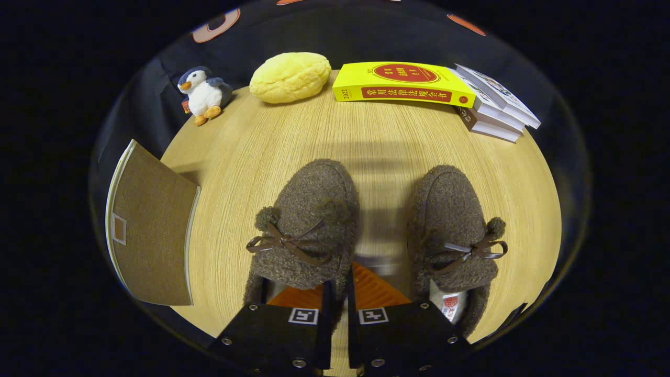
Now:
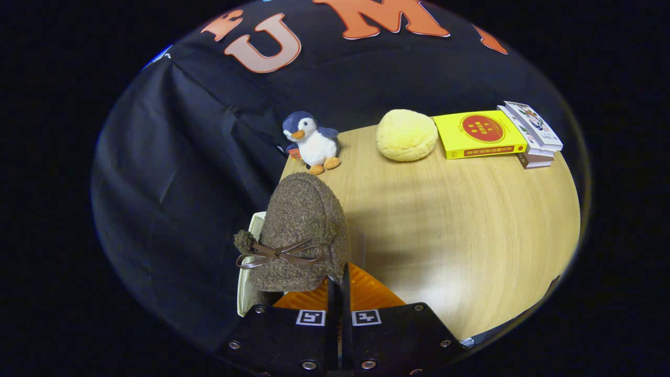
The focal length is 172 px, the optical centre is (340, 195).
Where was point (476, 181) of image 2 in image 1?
[370, 126]
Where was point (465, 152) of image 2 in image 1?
[363, 90]
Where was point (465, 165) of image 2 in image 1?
[363, 110]
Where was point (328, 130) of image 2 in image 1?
[214, 79]
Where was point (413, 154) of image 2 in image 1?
[282, 90]
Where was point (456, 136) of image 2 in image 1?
[357, 75]
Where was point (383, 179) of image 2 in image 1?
[245, 125]
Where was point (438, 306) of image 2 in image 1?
hidden
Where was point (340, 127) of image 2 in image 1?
hidden
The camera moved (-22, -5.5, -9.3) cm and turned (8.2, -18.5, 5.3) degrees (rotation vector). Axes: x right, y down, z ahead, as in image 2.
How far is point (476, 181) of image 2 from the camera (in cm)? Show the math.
Same point in image 1: (370, 126)
Lens distortion: too large to triangulate
Estimated depth ~ 32.7 cm
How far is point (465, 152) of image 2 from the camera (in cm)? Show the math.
Same point in image 1: (363, 90)
Lens distortion: too large to triangulate
Estimated depth ~ 35.0 cm
